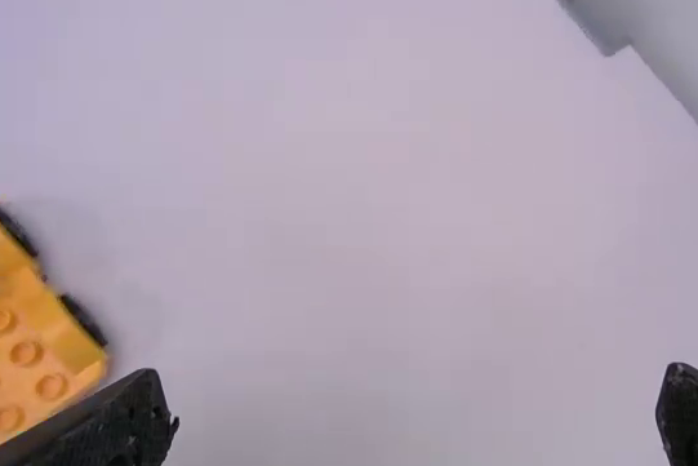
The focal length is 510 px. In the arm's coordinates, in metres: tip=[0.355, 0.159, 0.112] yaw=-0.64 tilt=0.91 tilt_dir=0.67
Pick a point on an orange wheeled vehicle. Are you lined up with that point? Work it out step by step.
Orange wheeled vehicle: at (41, 340)
Where the gripper would land if lowered straight down: (312, 417)
Error right in the image ≈ -0.104 m
Error up in the image ≈ 0.025 m
Image right, in the arm's axes = (cos(yaw), sin(yaw)) = (cos(-0.64), sin(-0.64)) = (0.802, -0.597)
Image up, in the arm's axes = (-sin(yaw), cos(yaw)) = (0.597, 0.802)
Move = error right × image right + error up × image up = -0.104 × (0.802, -0.597) + 0.025 × (0.597, 0.802) = (-0.068, 0.082) m
Target = tip + move = (0.355, 0.159) + (-0.068, 0.082) = (0.287, 0.241) m
Distance to move = √((-0.068)² + 0.082²) = 0.107 m
Lined up (within 0.02 m)? 0.107 ≥ 0.02, so no
